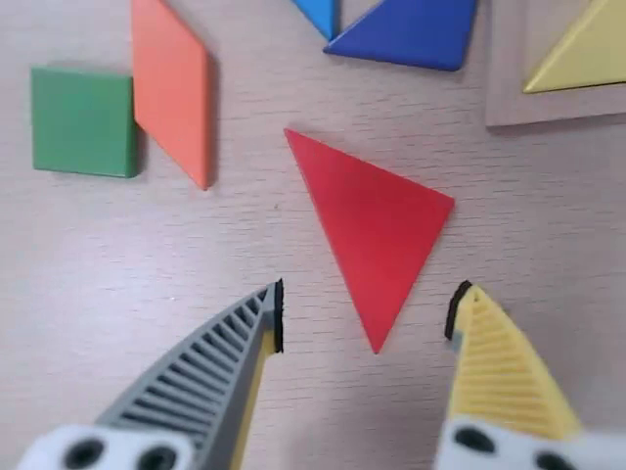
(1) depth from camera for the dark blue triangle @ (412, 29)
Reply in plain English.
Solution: In this image, the depth of the dark blue triangle @ (412, 29) is roughly 0.148 metres.
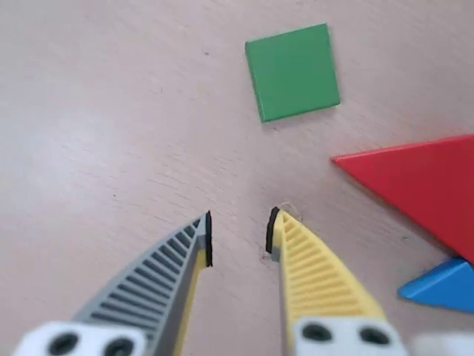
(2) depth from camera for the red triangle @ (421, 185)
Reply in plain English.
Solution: In this image, the depth of the red triangle @ (421, 185) is roughly 0.159 metres.
